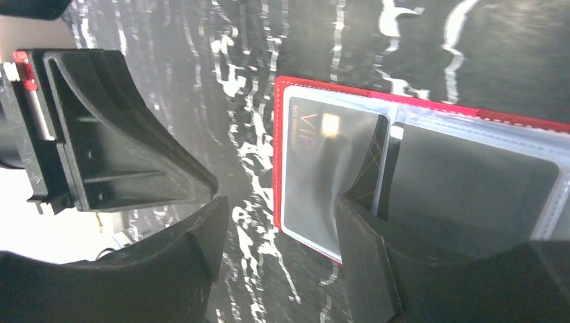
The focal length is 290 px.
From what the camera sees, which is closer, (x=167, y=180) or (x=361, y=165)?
(x=361, y=165)

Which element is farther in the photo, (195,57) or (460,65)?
(195,57)

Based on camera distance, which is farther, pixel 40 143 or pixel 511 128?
pixel 40 143

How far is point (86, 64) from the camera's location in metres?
0.171

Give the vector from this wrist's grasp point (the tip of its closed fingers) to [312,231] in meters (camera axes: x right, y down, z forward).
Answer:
(0.025, 0.025, 0.039)

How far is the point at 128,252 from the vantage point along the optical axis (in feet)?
0.251

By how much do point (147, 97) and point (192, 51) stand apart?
114mm

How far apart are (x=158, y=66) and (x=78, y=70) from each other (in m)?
0.114

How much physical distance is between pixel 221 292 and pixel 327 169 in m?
0.236

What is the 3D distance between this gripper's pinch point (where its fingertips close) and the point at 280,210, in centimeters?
5.8

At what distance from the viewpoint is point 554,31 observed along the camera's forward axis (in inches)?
3.46

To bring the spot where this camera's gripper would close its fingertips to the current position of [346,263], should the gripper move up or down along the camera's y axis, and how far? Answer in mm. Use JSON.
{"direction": "down", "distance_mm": 24}

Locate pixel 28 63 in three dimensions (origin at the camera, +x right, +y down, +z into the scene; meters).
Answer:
(-0.138, -0.054, 0.155)

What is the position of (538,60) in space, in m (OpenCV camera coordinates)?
(0.081, -0.033, 0.092)

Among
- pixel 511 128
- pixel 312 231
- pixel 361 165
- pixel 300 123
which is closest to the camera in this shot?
pixel 511 128

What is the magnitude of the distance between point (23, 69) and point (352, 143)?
0.590ft

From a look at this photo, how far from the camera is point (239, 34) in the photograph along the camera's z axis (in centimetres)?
18.3

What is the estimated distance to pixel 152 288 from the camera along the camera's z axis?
2.53 inches

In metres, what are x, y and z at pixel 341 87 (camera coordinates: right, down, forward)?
(0.028, -0.038, 0.144)

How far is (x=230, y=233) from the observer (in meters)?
0.270

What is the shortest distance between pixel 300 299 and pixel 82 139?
0.186 meters

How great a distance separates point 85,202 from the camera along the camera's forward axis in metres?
0.186

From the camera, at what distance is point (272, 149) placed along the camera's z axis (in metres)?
0.194

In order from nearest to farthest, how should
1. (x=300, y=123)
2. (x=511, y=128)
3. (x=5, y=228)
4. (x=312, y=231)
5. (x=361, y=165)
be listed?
(x=511, y=128)
(x=361, y=165)
(x=300, y=123)
(x=312, y=231)
(x=5, y=228)

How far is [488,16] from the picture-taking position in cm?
9.7

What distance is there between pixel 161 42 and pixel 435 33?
0.748 ft

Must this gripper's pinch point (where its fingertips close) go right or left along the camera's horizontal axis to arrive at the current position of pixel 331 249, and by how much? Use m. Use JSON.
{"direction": "right", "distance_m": 0.036}
